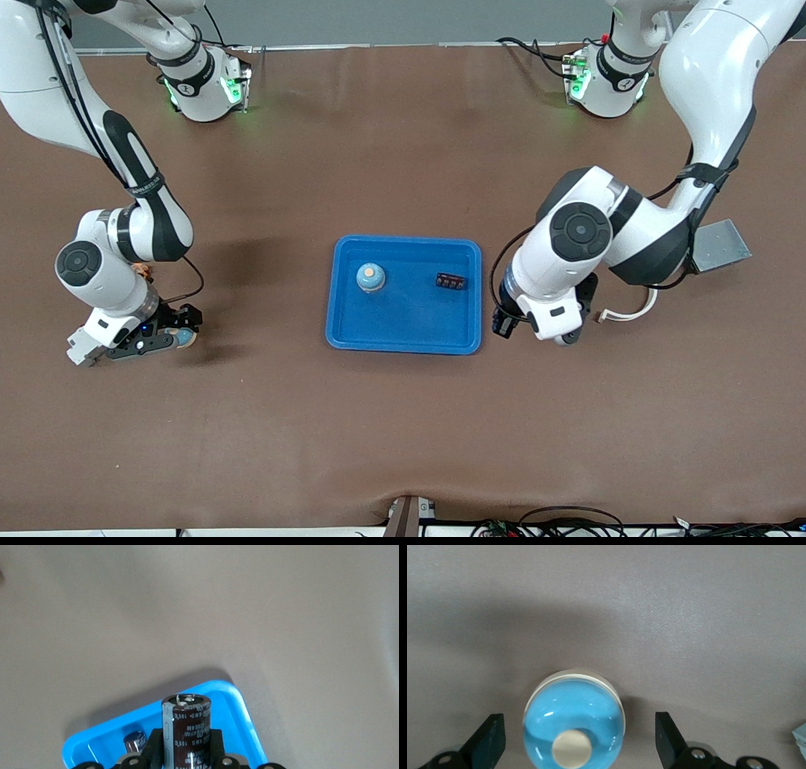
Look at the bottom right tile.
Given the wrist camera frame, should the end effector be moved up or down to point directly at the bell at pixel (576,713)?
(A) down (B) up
(B) up
